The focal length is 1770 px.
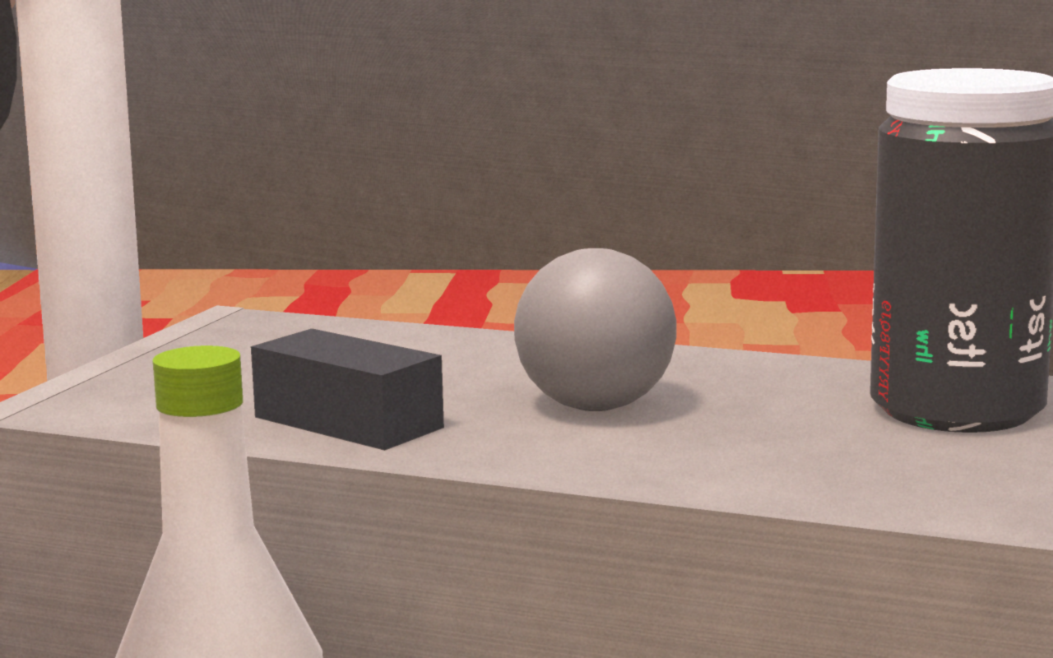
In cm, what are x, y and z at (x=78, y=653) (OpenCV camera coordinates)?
(-18.7, 13.5, 74.0)

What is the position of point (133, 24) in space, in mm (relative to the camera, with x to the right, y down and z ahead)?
(-1114, -865, 5034)

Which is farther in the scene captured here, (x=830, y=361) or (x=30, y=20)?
(x=30, y=20)

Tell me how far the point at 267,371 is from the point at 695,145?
340.2cm

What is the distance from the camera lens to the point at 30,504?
73.0 centimetres

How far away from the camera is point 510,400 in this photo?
2.459 feet

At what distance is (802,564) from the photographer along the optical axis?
611 millimetres

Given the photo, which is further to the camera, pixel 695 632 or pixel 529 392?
pixel 529 392

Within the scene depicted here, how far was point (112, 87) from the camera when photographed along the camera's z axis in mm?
885

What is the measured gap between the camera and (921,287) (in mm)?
683

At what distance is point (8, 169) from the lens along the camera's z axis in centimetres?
549.5

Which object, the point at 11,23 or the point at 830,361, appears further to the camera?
the point at 830,361

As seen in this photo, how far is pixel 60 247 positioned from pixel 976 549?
0.504 meters

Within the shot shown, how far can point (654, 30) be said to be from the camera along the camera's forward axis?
13.302 ft

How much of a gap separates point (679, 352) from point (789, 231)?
126.04 inches

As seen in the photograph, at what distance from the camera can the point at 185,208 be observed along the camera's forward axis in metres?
5.077

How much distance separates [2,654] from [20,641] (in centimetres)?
1.2
